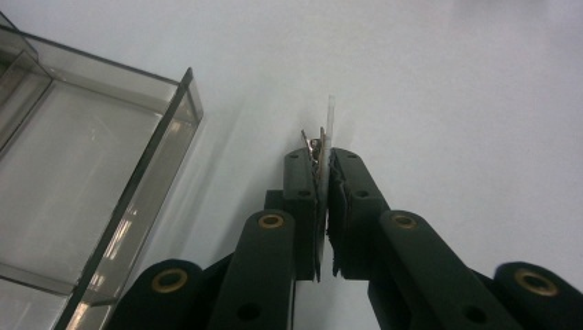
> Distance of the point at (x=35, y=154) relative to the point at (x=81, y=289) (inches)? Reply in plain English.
About 2.9 in.
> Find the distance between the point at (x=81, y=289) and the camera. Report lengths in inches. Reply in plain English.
Maybe 3.0 in.
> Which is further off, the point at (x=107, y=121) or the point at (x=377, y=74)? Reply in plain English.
The point at (x=377, y=74), it's more distant.
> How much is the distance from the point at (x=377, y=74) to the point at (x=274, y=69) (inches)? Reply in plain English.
I get 2.0 in.
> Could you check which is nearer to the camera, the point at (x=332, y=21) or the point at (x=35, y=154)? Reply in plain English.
The point at (x=35, y=154) sits closer.
